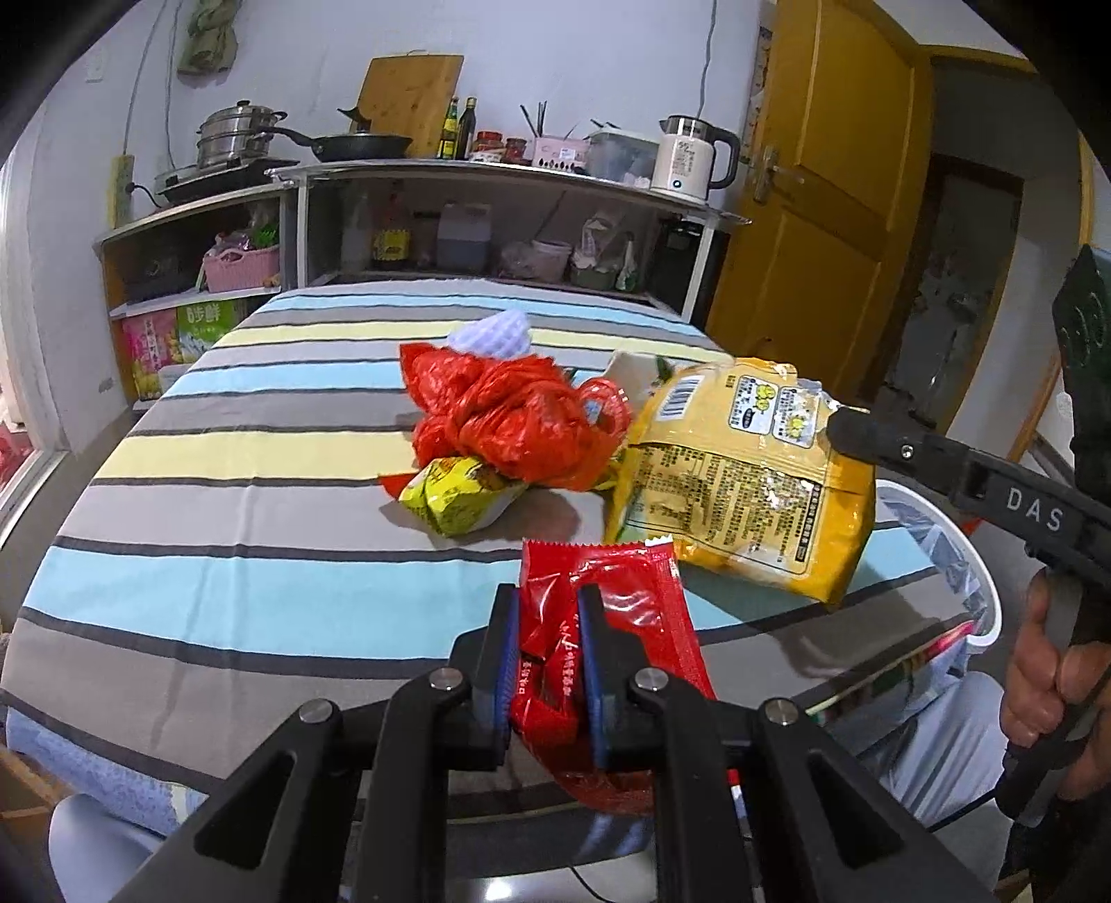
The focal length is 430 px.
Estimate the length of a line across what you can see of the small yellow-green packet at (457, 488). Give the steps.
Real span ≈ 3.6 cm
Edges: (431, 462), (491, 522)
Span in pixels = √((491 − 431)² + (522 − 462)²) = 85 px
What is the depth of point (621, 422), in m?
0.229
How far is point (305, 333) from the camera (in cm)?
34.5
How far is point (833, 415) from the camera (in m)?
0.146
